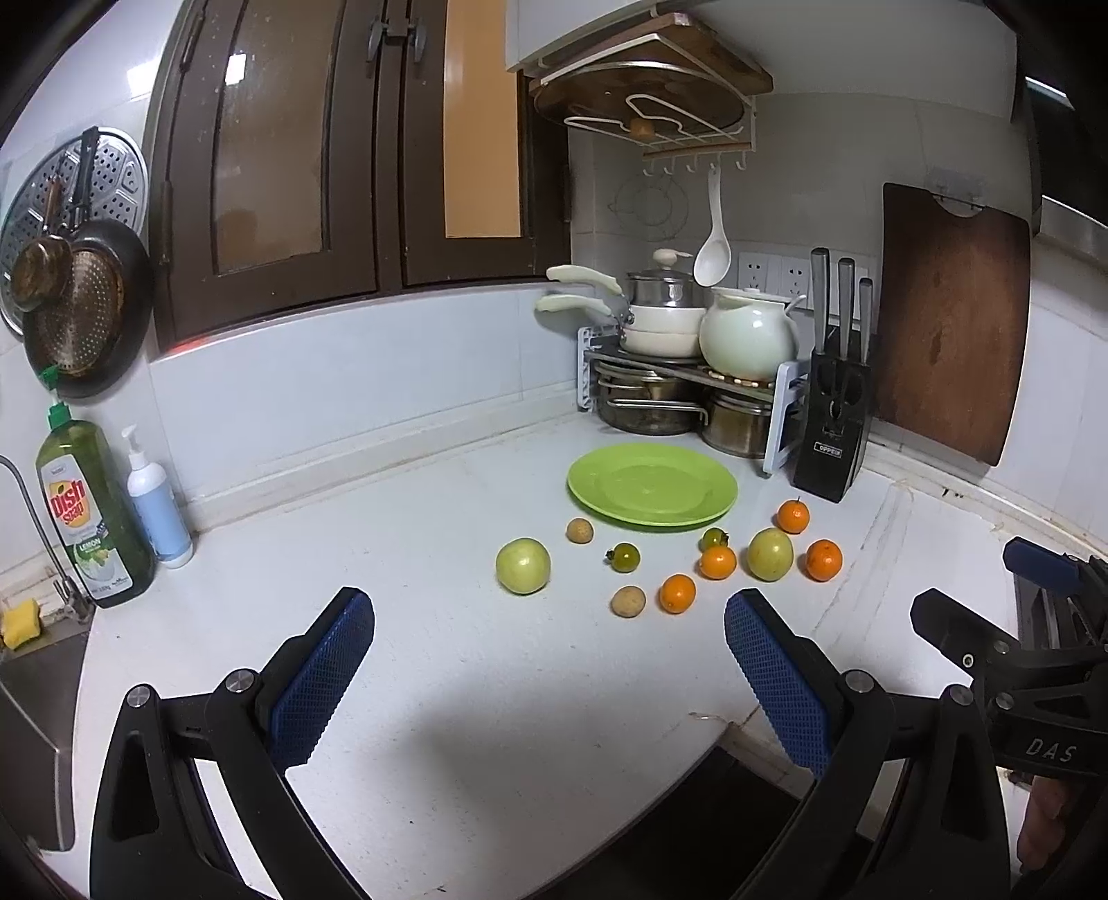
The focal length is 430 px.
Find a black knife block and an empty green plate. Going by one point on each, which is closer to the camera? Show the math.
Black knife block: at (835, 423), depth ≈ 47.7 cm
Empty green plate: at (651, 485), depth ≈ 55.6 cm
Compare the depths: 47.7 < 55.6
Closer: black knife block
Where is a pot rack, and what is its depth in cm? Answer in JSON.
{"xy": [785, 406], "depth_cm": 52.1}
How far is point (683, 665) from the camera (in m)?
0.298
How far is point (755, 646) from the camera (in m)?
0.087
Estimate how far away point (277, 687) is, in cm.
6.3
